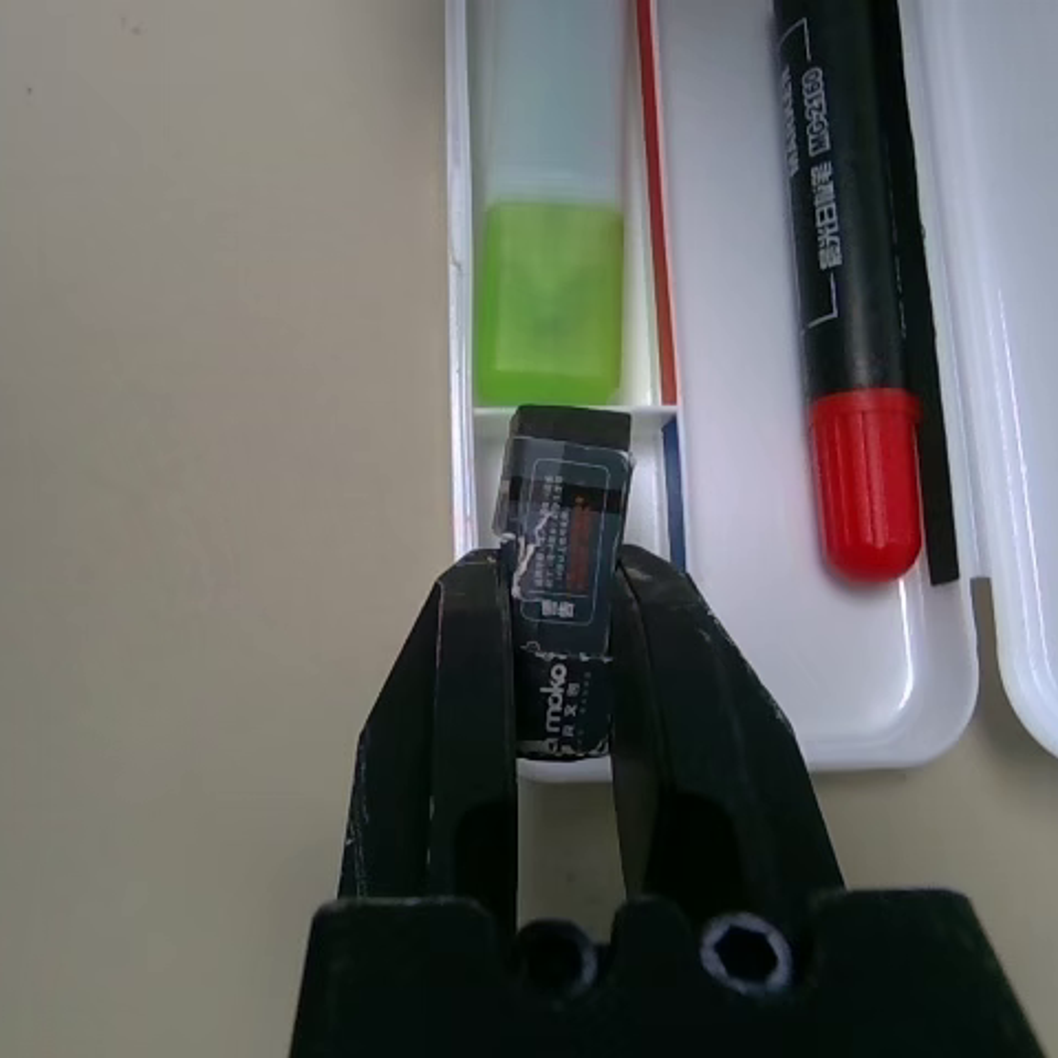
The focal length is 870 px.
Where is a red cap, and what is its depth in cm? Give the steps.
Position in the image: (865, 428)
Endpoints: (864, 391), (868, 580)
Apparent size = √((868 - 864)² + (580 - 391)²) = 189 px
Real size ≈ 3.3 cm
Depth = focal length × real size / apparent size = 870 × 3.3 / 189 = 15.2 cm
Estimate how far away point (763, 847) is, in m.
0.07
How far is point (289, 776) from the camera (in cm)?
15.2
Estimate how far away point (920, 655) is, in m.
0.15
